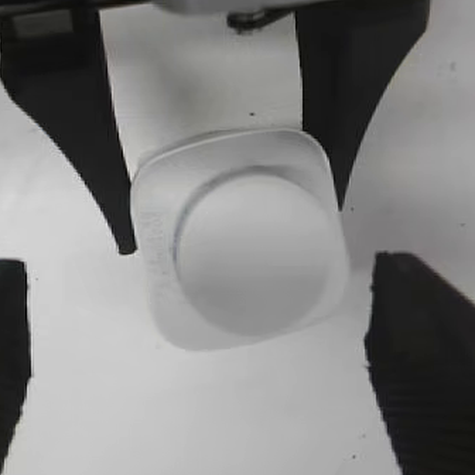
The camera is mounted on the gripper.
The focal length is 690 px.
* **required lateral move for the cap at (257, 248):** right
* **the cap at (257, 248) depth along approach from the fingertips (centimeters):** 4.7
